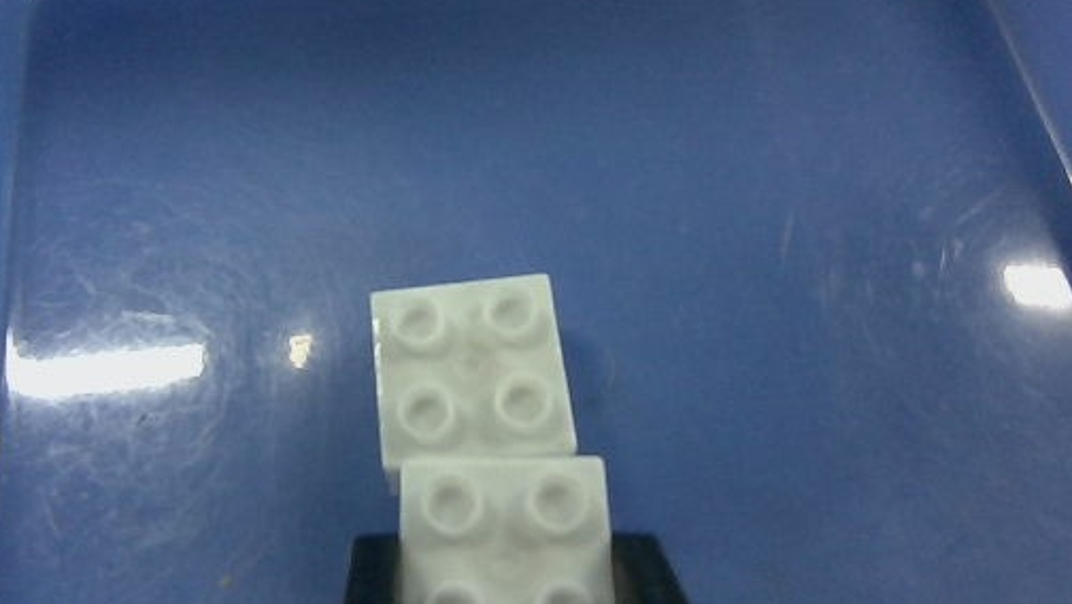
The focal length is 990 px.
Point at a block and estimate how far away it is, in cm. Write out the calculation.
Position in the image: (505, 539)
Edges: (403, 571), (609, 571)
Size in the image = 609 - 403 = 206 px
Physical size ≈ 3.1 cm
Distance from the camera = focal length * physical size / size in the image = 990 * 3.1 / 206 = 14.9 cm
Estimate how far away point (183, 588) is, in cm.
17.3
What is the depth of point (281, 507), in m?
0.179
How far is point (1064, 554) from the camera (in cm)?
17.0
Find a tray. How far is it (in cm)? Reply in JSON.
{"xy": [713, 26], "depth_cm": 22.3}
